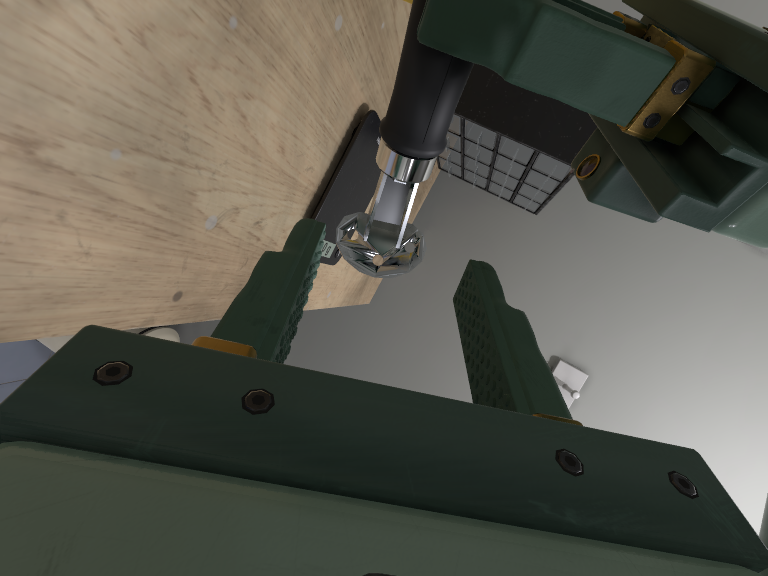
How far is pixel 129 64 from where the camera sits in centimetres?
22.6

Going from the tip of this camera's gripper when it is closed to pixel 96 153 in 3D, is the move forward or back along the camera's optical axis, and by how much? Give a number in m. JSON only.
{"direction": "forward", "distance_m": 0.082}

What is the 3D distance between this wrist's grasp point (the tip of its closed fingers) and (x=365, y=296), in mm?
938

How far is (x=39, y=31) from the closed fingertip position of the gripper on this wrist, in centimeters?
20.1

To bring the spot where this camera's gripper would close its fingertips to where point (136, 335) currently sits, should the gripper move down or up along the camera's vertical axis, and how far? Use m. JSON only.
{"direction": "down", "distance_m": 0.017}

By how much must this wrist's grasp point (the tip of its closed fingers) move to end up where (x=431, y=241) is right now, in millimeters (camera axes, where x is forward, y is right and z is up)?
(1099, 149, 139)

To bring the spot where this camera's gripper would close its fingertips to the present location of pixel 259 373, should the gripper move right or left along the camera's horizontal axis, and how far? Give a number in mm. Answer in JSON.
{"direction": "left", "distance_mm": 23}

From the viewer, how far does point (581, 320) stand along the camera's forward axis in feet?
3.81

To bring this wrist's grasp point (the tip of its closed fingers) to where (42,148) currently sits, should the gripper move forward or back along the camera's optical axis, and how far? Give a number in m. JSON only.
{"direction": "forward", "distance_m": 0.056}

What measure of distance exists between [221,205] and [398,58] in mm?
341

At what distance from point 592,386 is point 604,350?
11.2 cm

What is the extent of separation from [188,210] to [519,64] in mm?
291

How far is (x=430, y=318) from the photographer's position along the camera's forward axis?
4.098ft

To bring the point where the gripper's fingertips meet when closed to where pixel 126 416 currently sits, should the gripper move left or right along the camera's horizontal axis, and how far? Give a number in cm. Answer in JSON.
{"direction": "left", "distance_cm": 3.7}

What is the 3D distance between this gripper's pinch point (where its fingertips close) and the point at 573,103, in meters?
0.08

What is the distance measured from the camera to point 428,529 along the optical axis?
0.05 metres

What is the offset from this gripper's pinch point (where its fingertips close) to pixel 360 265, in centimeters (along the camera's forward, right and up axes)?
(4.4, -1.5, 0.1)

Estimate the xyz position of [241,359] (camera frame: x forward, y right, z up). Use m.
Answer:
(0.064, -0.023, -0.012)

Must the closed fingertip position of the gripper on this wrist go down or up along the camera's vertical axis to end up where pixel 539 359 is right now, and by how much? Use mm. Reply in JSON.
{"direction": "down", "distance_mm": 29}

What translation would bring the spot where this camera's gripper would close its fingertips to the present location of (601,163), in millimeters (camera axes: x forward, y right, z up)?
(10, 87, 42)
